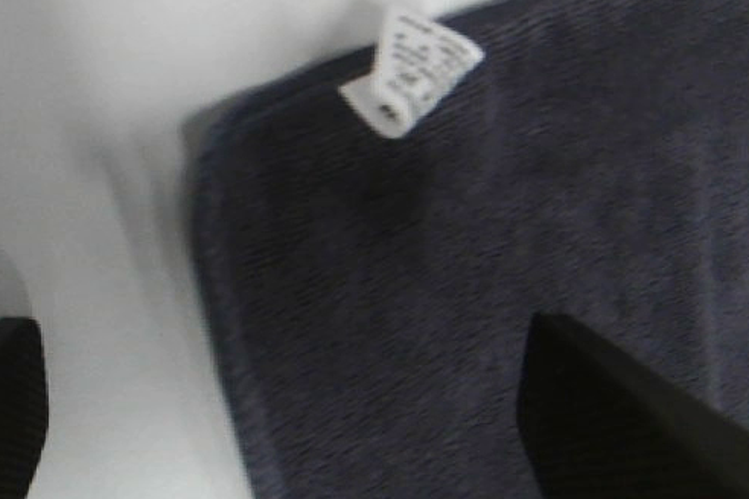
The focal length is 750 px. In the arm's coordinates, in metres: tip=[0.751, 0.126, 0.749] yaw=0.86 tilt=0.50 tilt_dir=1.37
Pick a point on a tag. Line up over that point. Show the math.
Tag: at (422, 61)
Where the gripper would land: (232, 331)
Gap right in the image ~ 0.034 m
Gap up in the image ~ 0.050 m
Image right, in the arm's axes = (cos(yaw), sin(yaw)) = (cos(0.86), sin(0.86)) = (0.652, 0.758)
Image up, in the arm's axes = (-sin(yaw), cos(yaw)) = (-0.758, 0.652)
Move = gap right * image right + gap up * image up = 0.034 * (0.652, 0.758) + 0.050 * (-0.758, 0.652) = (-0.016, 0.058) m
Target = tip + move = (0.751, 0.126) + (-0.016, 0.058) = (0.735, 0.184) m
Length of the move = sqrt((-0.016)**2 + 0.058**2) = 0.060 m
Lined up before moving (within 0.02 m)? 0.060 >= 0.02, so no
